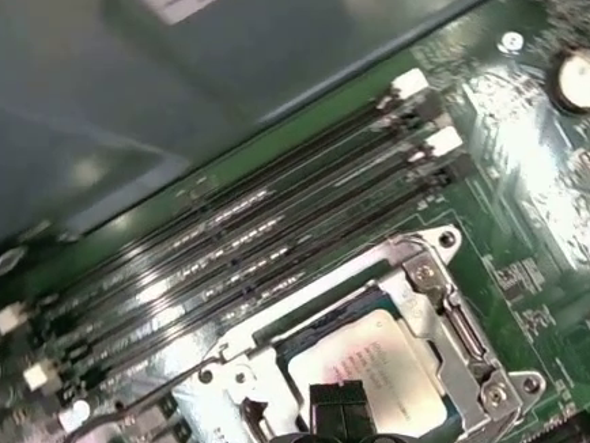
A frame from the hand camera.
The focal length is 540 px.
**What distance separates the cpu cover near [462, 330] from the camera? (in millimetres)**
175 mm

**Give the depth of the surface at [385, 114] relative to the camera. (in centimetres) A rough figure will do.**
18 cm

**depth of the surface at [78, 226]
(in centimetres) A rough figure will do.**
19 cm

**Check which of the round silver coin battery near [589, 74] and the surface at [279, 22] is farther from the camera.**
The round silver coin battery near [589, 74]

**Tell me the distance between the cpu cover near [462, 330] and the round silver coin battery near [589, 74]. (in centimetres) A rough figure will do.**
9 cm

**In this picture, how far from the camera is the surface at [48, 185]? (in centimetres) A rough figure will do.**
13 cm

